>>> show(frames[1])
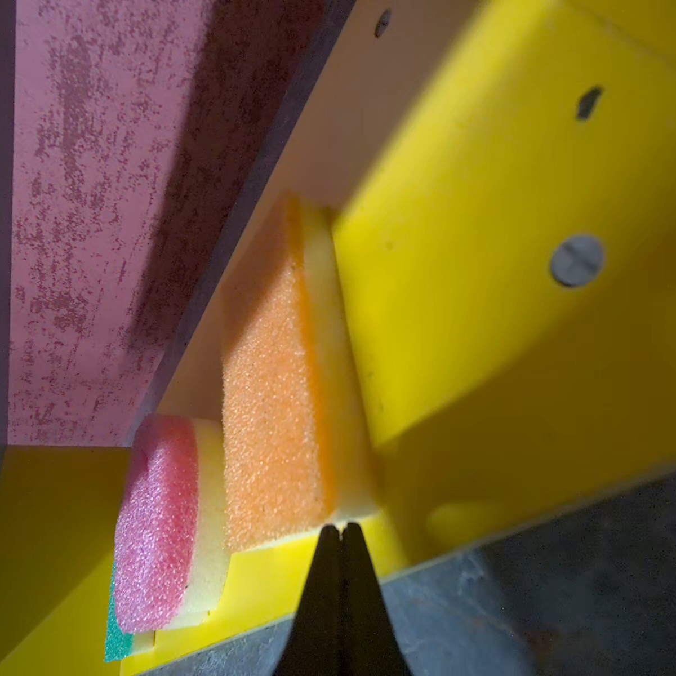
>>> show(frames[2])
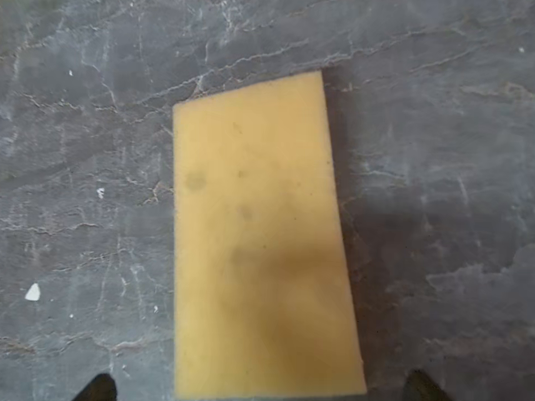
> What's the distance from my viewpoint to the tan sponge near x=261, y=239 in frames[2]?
About 14.3 cm
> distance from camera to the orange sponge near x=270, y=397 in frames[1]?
About 13.3 cm
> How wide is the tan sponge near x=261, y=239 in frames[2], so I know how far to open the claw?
About 6.7 cm
